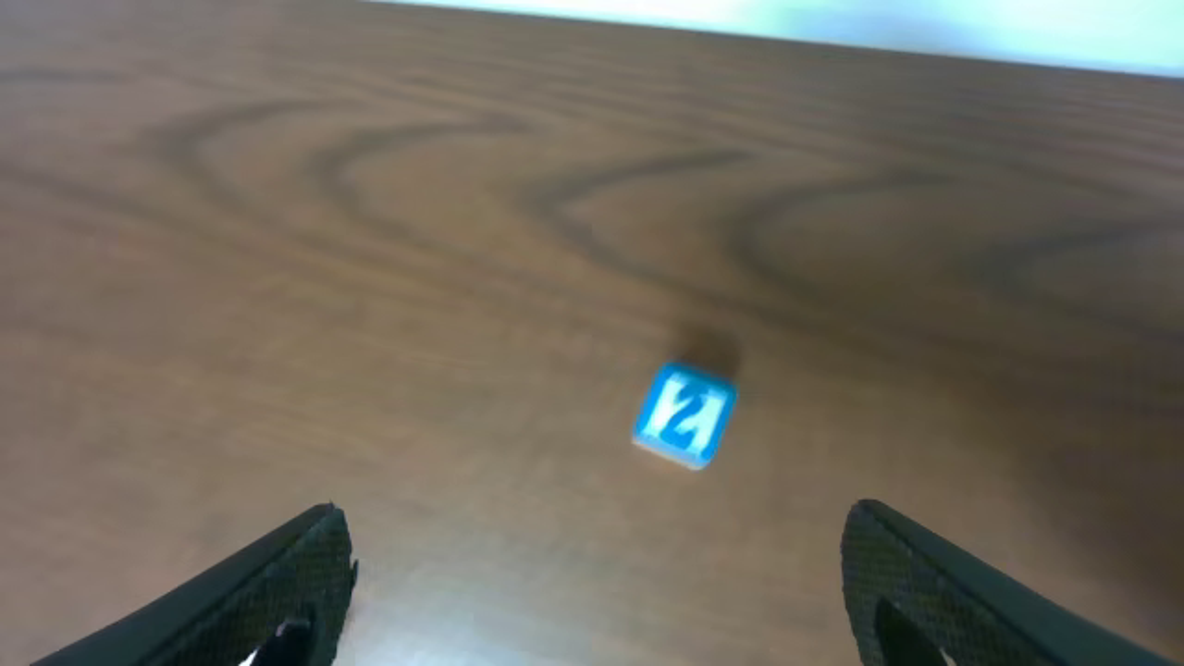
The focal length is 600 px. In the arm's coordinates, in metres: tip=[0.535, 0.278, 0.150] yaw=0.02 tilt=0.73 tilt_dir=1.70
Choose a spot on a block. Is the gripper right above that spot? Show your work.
Block: at (679, 426)
Going straight down, the gripper lands at: (625, 528)
Gap right in the picture ≈ 0.022 m
Gap up in the picture ≈ 0.037 m
Picture right, in the arm's axes = (cos(yaw), sin(yaw)) = (cos(0.02), sin(0.02)) = (1.000, 0.020)
Picture up, in the arm's axes = (-sin(yaw), cos(yaw)) = (-0.020, 1.000)
Move = gap right × picture right + gap up × picture up = 0.022 × (1.000, 0.020) + 0.037 × (-0.020, 1.000) = (0.021, 0.037) m
Target = tip + move = (0.535, 0.278) + (0.021, 0.037) = (0.556, 0.315) m
Length of the move = √(0.021² + 0.037²) = 0.043 m
Lined up (within 0.02 m)? 0.043 ≥ 0.02, so no
